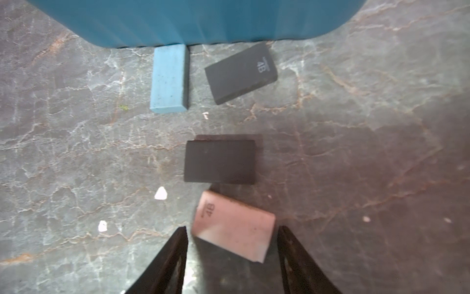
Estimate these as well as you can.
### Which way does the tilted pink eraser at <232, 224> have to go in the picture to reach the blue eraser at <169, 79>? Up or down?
up

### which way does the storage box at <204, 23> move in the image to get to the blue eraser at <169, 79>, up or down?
down

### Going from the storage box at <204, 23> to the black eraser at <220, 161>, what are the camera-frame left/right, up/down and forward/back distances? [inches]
right 0.4 inches, then down 3.0 inches, then forward 0.1 inches

